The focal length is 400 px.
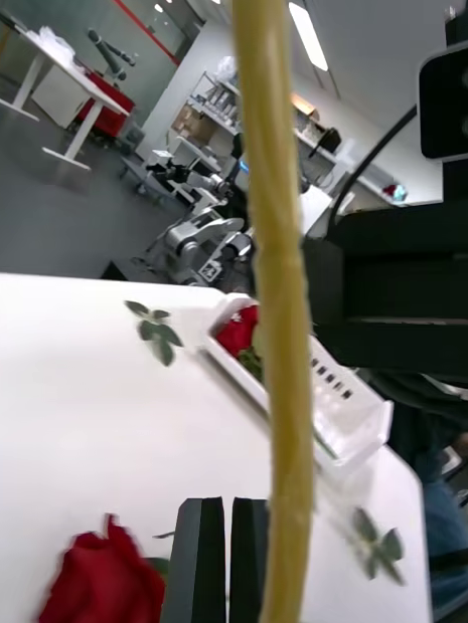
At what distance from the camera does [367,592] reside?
1.624 feet

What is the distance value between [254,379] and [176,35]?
20.876 ft

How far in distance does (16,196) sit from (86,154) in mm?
2578

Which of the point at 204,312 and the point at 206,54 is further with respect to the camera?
the point at 206,54

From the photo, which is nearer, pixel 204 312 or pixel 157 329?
pixel 157 329

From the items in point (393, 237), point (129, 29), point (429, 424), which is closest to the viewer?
point (393, 237)

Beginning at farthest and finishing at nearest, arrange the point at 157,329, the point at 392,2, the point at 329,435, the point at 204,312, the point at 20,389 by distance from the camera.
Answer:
the point at 392,2 > the point at 204,312 > the point at 329,435 > the point at 157,329 > the point at 20,389

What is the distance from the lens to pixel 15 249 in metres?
2.198

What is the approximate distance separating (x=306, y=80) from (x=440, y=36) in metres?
2.732

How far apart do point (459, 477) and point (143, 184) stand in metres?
4.917

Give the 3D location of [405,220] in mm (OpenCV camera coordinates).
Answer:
(63, -33, 144)

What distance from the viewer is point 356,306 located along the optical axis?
154mm

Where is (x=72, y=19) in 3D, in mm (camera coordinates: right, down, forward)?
(-2048, -3727, 4967)

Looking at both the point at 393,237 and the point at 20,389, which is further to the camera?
the point at 20,389

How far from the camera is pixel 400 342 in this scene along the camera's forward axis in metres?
0.145

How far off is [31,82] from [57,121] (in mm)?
609

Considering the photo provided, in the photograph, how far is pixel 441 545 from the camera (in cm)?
128.4

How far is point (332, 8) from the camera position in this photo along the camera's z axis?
3.783 m

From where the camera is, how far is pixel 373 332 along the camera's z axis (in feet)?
0.491

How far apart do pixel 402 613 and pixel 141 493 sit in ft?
1.277

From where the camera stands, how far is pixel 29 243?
2.350 meters

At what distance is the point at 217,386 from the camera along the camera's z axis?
68.1 cm

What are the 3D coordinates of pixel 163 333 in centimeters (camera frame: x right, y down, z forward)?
(-12.5, 3.9, 70.1)
